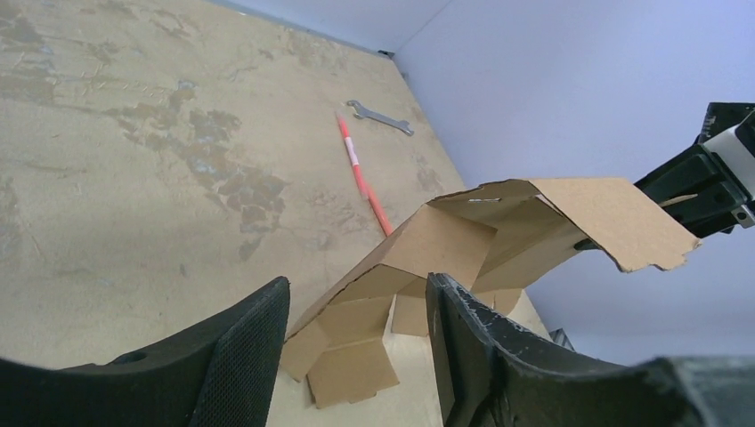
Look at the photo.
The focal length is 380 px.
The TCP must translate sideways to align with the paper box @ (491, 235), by eight centimetres right.
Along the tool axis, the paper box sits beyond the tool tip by eight centimetres.
